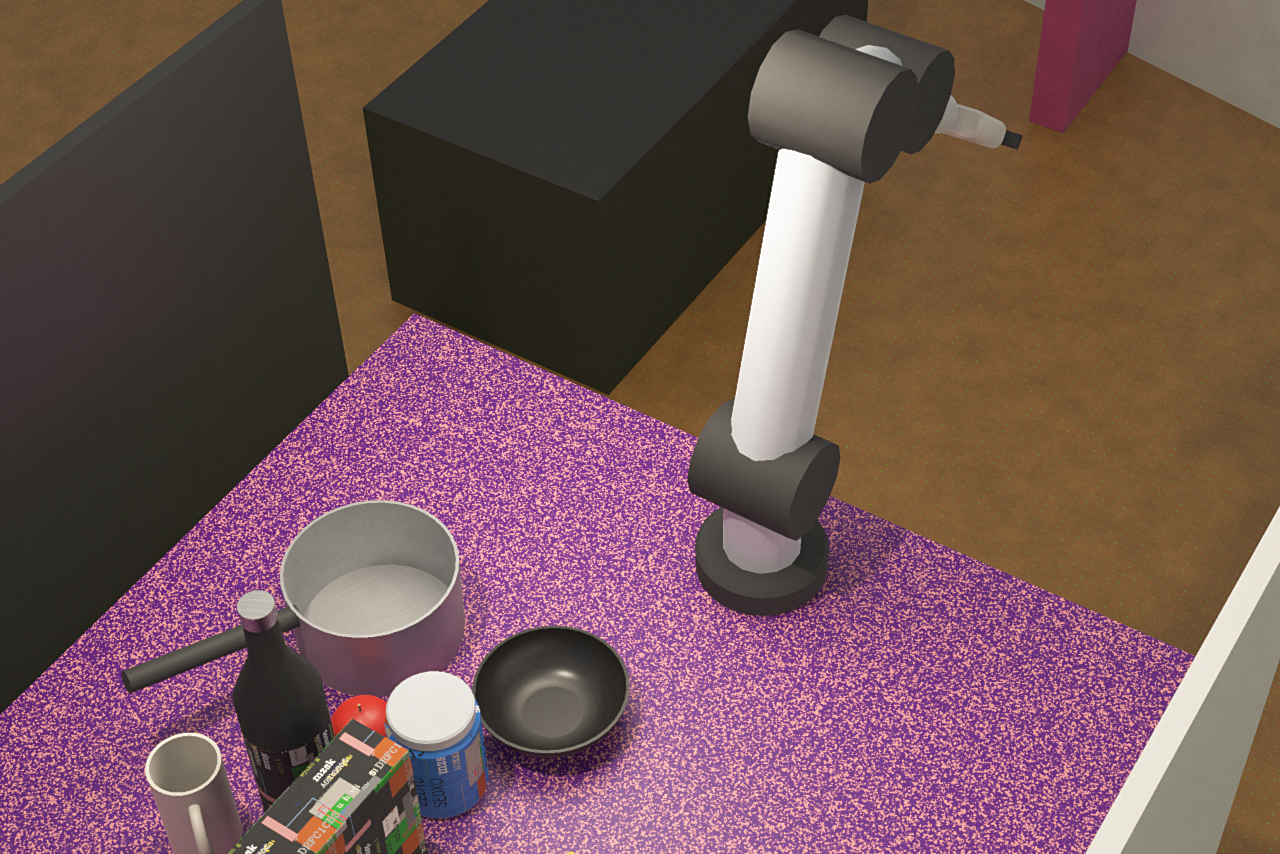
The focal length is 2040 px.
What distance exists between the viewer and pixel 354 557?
2.039 metres

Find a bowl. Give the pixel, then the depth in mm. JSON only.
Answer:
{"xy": [551, 691], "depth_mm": 1941}

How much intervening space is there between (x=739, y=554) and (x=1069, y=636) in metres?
0.329

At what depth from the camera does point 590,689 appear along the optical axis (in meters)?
1.939

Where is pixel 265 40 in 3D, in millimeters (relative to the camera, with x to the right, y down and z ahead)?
(-389, -401, 2116)

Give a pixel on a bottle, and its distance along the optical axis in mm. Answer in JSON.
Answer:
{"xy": [277, 702], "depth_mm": 1689}

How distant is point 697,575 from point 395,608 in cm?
30.2

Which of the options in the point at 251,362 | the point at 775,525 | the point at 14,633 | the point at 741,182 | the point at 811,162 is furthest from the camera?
the point at 741,182

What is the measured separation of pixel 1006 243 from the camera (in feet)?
11.892

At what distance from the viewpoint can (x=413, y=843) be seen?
5.737 feet

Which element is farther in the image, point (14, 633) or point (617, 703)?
point (14, 633)

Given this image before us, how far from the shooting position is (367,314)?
353.8cm

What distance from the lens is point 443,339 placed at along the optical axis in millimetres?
2289

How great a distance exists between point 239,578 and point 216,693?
143mm

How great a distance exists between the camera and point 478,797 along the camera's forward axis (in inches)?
72.90

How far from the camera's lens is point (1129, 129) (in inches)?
151.22

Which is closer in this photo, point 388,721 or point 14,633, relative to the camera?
point 388,721

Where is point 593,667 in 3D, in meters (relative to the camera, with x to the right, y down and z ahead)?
(-0.044, 0.229, 1.944)

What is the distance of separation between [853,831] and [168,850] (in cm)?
61.6
